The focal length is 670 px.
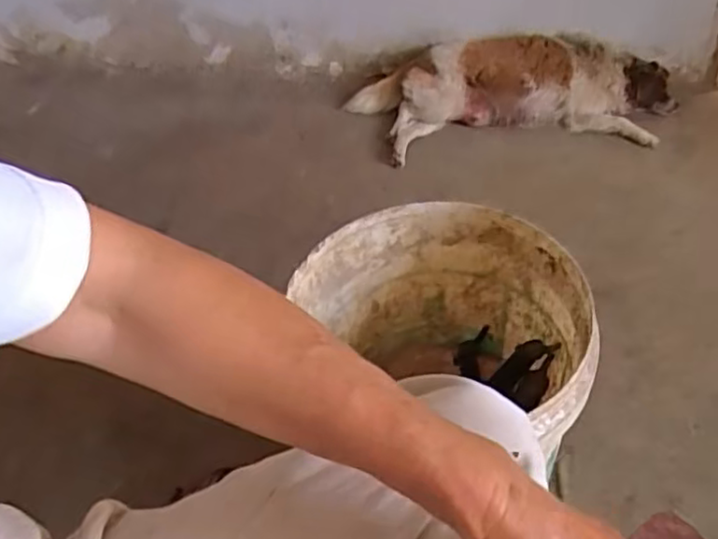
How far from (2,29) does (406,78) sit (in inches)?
32.25

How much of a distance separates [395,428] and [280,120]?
3.753 ft

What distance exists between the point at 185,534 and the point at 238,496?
3.7 centimetres

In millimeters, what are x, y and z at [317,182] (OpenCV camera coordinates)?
(-70, -165, 1307)

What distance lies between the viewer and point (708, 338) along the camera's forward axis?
937 mm

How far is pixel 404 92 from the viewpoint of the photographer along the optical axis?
4.364ft

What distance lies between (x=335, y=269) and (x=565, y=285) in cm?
23.7

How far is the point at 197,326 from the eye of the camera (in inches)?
12.55

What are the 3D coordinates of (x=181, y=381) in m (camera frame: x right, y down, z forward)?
(-0.081, 0.053, 0.340)

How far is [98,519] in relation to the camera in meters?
0.472

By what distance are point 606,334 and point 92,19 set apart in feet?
3.785

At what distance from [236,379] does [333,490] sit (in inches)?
4.96

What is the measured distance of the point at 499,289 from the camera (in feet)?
2.496

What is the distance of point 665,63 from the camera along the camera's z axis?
1.353 meters

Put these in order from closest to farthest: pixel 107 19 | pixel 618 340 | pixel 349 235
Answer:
1. pixel 349 235
2. pixel 618 340
3. pixel 107 19

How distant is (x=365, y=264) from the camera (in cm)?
72.9

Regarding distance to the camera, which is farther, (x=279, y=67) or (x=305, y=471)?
(x=279, y=67)

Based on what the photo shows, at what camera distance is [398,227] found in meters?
0.722

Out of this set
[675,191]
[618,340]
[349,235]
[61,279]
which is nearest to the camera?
[61,279]

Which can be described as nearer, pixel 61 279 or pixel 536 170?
pixel 61 279

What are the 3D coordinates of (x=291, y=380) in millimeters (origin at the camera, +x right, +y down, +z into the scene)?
(-29, 50, 316)

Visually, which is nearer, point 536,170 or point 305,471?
point 305,471

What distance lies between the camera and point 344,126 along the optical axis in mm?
1344
